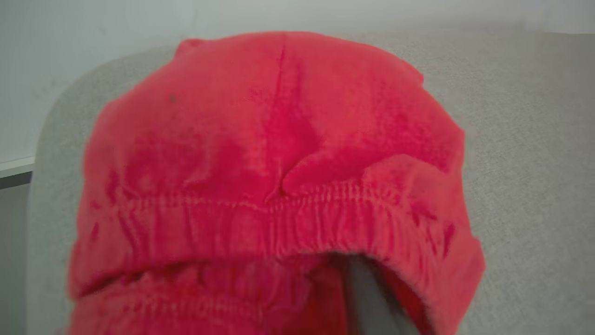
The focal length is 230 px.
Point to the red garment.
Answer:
[279,153]

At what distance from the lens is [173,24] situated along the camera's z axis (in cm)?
25.6

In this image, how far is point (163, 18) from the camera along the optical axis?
0.808 ft

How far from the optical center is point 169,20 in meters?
0.25
